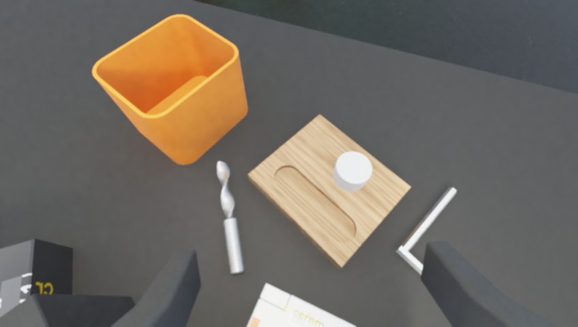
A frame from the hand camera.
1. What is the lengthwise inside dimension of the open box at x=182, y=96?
6 cm.
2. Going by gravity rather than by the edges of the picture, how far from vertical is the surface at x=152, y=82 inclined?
0 degrees.
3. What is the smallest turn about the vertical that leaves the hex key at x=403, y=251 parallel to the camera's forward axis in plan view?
43 degrees.
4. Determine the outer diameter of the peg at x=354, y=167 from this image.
2 cm.
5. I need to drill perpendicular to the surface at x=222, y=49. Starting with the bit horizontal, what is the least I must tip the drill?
0 degrees.
